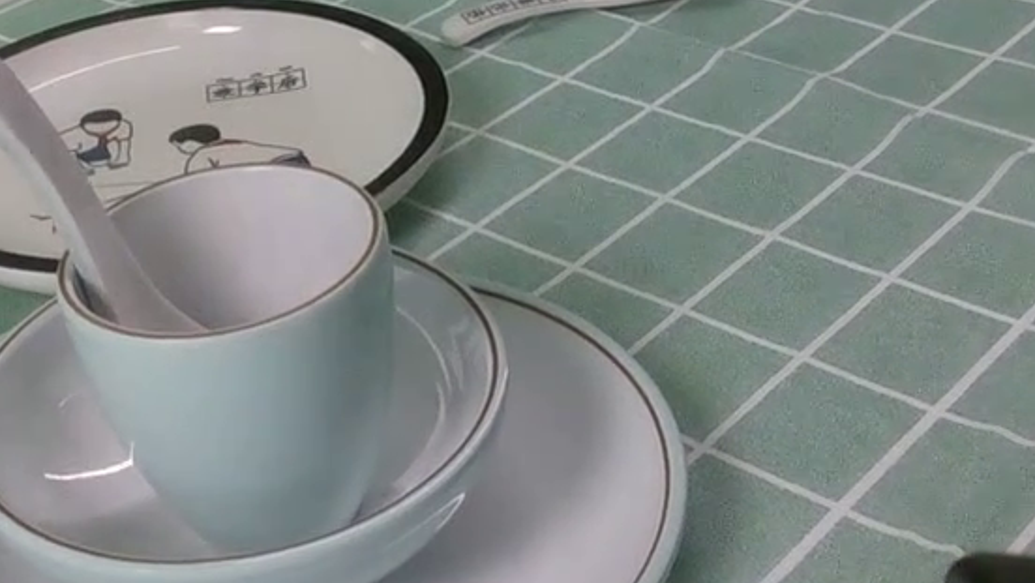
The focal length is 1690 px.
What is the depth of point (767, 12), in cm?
65.5
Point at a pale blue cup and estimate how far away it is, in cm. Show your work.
Location: (242, 403)
Opposite edges: (96, 395), (393, 321)
Size in pixels = √((393 - 96)² + (395 - 321)²) = 306 px
Real size ≈ 6.6 cm
Distance from the camera = focal length × real size / size in pixels = 1690 × 6.6 / 306 = 36.5 cm
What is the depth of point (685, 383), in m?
0.462
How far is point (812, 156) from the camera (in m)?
0.559
